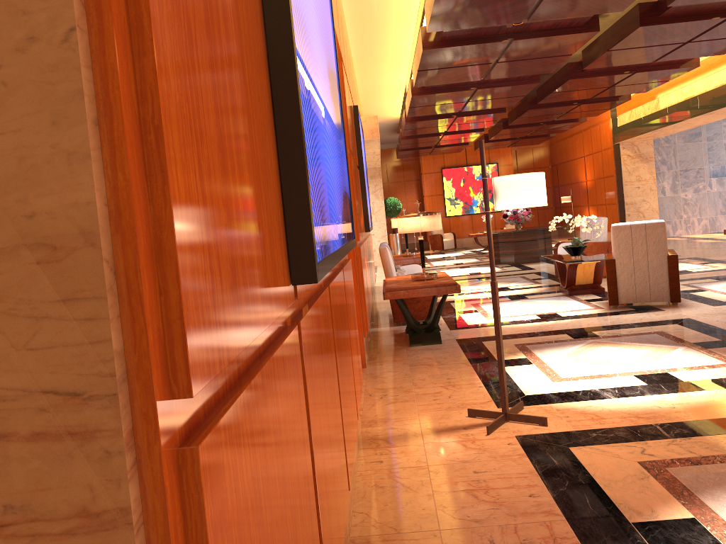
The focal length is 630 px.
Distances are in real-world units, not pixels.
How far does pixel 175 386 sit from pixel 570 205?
2298cm

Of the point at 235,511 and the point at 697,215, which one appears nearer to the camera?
the point at 235,511

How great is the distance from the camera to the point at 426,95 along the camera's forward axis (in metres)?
10.7

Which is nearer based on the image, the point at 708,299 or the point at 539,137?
the point at 708,299

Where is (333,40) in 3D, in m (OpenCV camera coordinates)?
(-0.15, -1.04, 3.17)

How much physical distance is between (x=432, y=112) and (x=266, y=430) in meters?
12.0

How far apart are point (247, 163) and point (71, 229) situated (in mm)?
469

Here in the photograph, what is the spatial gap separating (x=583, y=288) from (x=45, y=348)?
853 cm

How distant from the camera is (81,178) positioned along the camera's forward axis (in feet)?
1.87

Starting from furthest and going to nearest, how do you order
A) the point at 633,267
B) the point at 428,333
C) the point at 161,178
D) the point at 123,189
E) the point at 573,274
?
the point at 573,274 → the point at 633,267 → the point at 428,333 → the point at 161,178 → the point at 123,189

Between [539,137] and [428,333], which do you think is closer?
[428,333]

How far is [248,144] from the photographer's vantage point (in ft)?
3.43

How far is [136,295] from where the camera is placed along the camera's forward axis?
0.59 m

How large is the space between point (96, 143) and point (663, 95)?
16048 mm

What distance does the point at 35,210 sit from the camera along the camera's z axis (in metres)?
0.57

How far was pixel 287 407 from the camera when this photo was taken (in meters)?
1.17

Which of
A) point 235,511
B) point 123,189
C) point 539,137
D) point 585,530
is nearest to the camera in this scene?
point 123,189

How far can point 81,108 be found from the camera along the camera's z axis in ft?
1.86

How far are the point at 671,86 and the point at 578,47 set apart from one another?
7.09 meters

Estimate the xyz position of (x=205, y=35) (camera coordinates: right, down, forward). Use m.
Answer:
(-0.21, -0.28, 0.83)

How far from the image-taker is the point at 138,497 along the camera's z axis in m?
0.60

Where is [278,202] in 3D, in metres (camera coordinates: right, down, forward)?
(-0.17, -0.09, 1.29)

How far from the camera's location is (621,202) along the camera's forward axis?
17.7 meters
